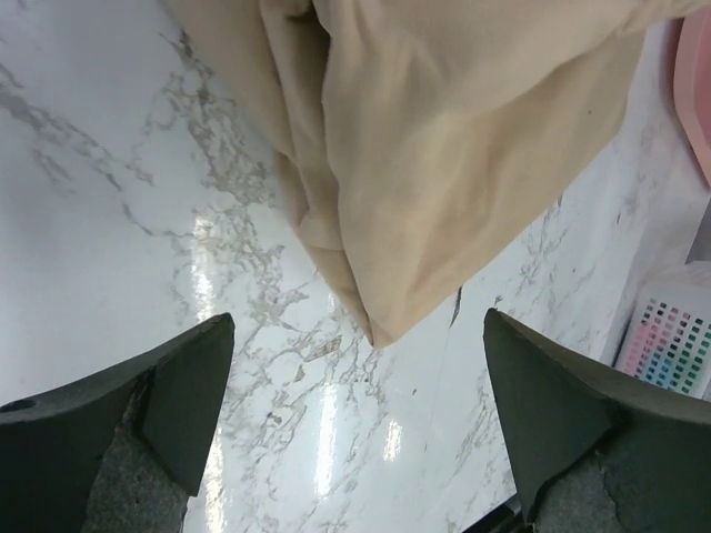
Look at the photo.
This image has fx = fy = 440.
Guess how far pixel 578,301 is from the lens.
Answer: 0.457 m
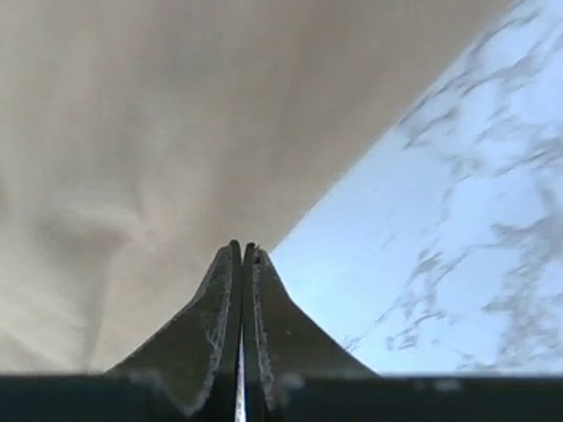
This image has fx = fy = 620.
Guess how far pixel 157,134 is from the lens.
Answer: 0.171 m
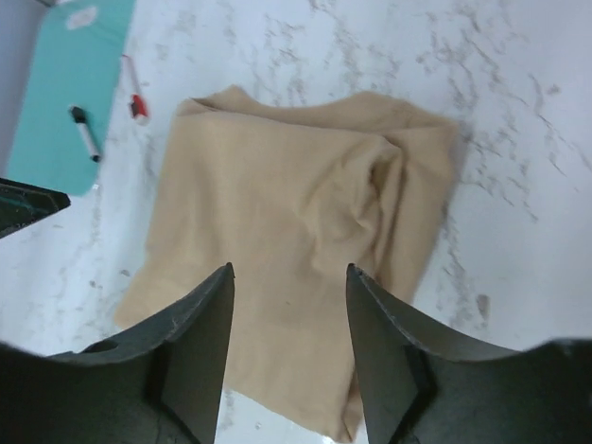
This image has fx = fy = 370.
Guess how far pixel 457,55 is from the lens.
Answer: 0.269 m
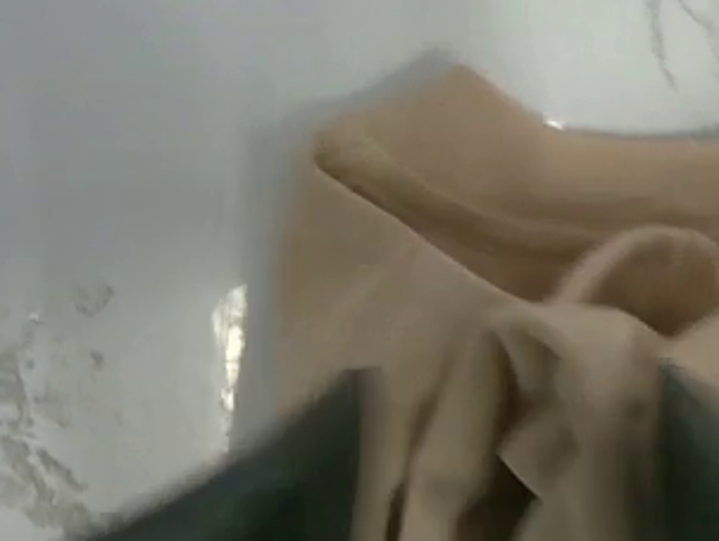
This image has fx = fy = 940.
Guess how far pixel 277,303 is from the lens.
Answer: 0.186 m
